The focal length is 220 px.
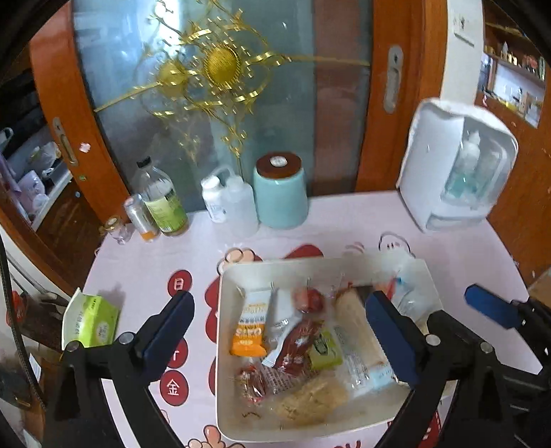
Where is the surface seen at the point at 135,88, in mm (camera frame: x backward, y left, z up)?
(-315, 284, 281)

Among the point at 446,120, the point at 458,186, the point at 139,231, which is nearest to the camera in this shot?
the point at 446,120

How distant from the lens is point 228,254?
431 mm

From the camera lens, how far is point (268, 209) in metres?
0.429

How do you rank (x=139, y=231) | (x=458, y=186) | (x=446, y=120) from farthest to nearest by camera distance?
(x=139, y=231), (x=458, y=186), (x=446, y=120)

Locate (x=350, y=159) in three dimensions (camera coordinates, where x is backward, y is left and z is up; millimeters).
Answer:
(-506, -186, 161)

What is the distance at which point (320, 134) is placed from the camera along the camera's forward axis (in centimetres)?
46.1

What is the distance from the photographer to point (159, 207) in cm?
39.9

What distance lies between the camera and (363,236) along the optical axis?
436 millimetres

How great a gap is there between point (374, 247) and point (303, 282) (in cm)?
17.7

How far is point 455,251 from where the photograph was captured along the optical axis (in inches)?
15.10

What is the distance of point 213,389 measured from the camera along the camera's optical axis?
0.827 ft

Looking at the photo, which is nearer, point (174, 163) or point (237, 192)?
point (237, 192)

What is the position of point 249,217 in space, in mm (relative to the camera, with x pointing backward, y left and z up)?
(-435, 51, 14)

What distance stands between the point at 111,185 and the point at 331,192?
588 mm

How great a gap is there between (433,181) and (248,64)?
416 millimetres

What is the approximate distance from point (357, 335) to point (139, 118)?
57.1 centimetres

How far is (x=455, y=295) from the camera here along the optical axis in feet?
1.027

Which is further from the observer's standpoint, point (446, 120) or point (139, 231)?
point (139, 231)

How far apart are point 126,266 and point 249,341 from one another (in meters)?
0.357

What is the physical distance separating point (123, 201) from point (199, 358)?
434 millimetres

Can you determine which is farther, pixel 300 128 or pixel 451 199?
pixel 300 128

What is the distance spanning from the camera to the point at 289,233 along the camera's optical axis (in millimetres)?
456
